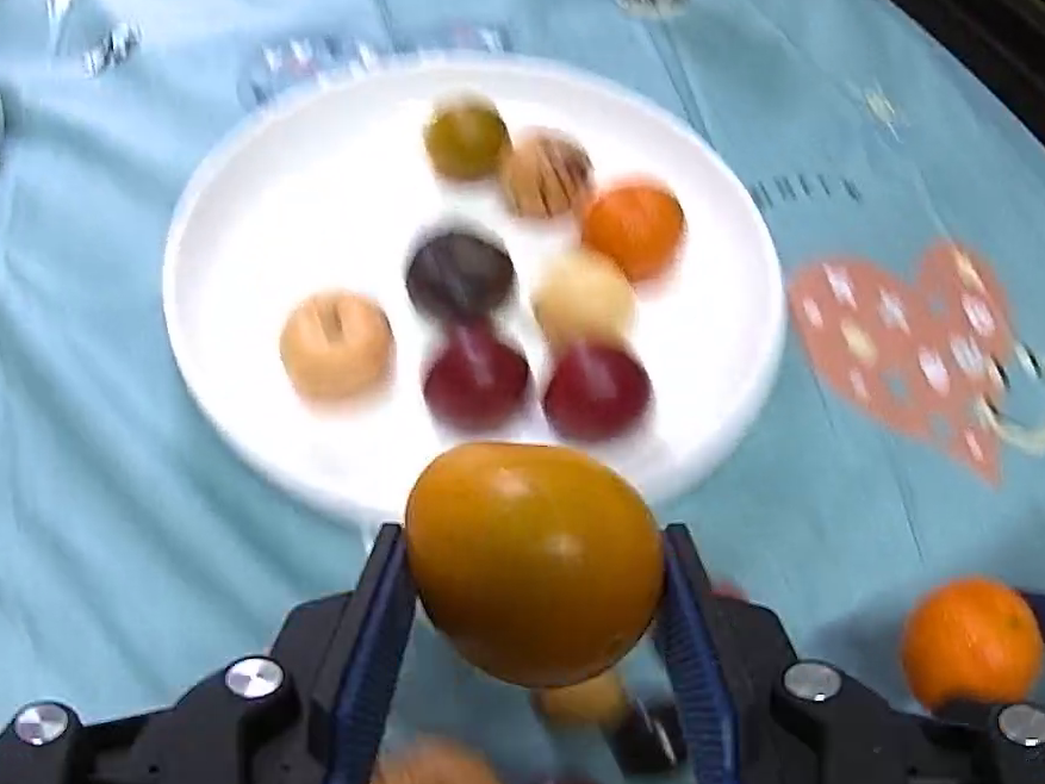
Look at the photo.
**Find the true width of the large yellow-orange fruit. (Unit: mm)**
Just about 37 mm.

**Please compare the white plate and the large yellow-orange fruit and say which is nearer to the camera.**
It looks like the large yellow-orange fruit is nearer.

